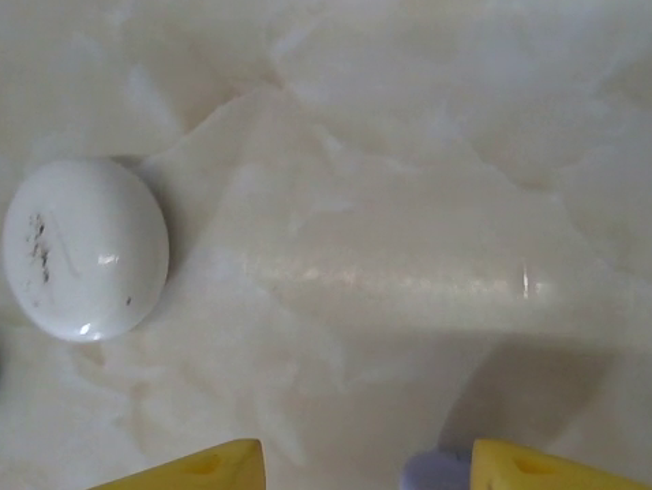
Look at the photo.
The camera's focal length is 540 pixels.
How far off is the white closed case at pixel (85, 247) from whoever took this picture? Measure in meters.
Answer:
0.136
Would you say point (314, 434) sits under 0.07 metres away from the camera?
Answer:
No
From this vantage point, how far off is point (304, 292)? Measure in meters.
Answer:
0.132
